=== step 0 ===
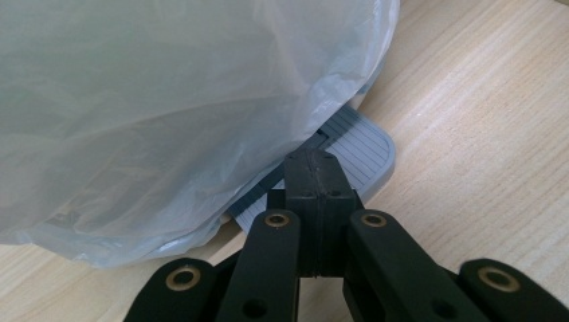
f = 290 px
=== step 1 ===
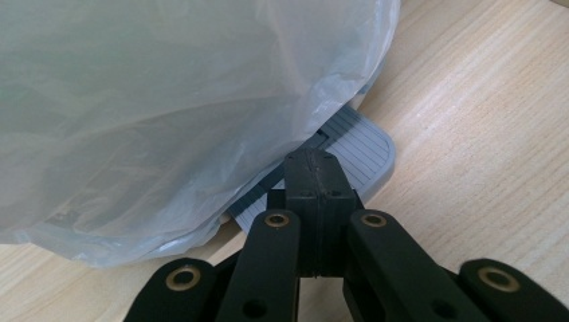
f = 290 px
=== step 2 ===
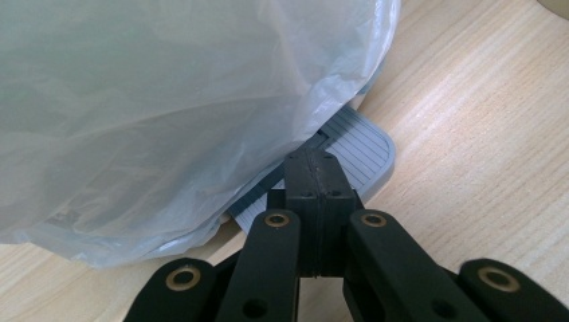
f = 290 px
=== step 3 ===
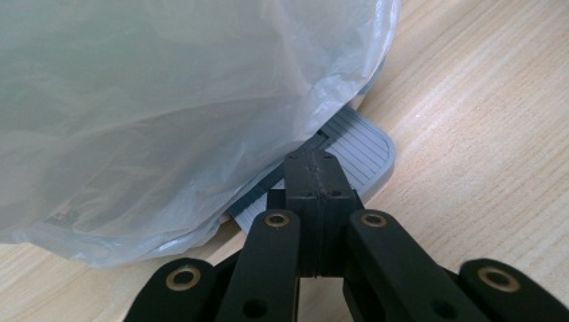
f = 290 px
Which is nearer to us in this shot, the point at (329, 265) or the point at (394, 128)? point at (329, 265)
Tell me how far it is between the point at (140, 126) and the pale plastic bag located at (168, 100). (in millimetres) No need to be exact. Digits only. 11
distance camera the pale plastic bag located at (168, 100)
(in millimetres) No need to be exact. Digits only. 64
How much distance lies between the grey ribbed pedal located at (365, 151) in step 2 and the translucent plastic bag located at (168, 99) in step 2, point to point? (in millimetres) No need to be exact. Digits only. 79
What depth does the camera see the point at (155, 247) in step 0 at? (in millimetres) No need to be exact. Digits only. 107
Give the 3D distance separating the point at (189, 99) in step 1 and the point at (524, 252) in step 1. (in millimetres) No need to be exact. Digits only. 107
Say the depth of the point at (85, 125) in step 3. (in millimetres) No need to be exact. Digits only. 60
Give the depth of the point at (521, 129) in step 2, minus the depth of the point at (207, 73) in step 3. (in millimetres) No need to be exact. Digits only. 47
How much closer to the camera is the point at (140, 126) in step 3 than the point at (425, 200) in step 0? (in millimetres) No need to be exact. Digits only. 39
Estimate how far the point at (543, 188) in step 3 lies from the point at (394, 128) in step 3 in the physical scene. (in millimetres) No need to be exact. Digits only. 56
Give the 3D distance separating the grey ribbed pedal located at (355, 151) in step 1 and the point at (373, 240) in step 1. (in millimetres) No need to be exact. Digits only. 61
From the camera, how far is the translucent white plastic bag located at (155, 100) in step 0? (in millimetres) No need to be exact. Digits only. 63
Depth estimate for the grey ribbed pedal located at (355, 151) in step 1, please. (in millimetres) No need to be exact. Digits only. 117
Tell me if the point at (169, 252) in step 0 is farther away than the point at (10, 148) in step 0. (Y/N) Y.
